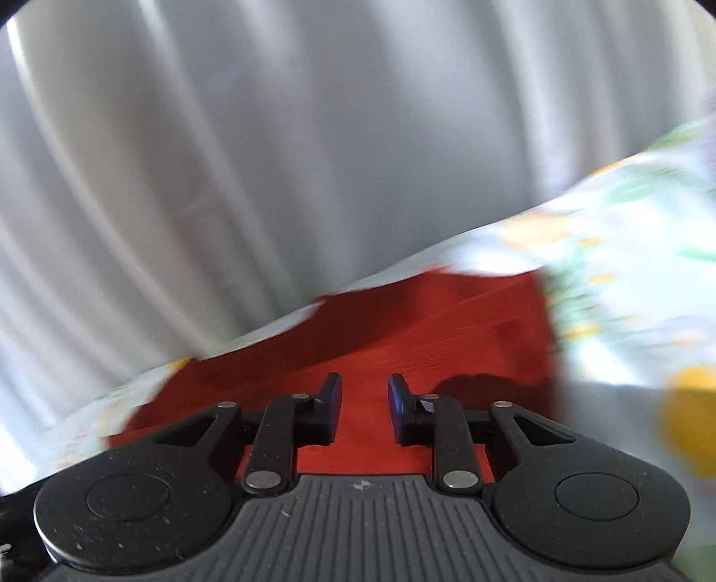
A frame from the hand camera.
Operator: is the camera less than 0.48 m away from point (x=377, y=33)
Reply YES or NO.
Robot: YES
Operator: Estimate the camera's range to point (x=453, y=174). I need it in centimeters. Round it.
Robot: 34 cm
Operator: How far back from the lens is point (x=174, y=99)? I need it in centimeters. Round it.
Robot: 25 cm
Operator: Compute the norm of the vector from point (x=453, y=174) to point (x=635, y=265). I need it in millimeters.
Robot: 221 mm
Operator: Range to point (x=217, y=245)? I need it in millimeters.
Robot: 361 mm
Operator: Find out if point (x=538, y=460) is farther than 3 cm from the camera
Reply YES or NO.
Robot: YES
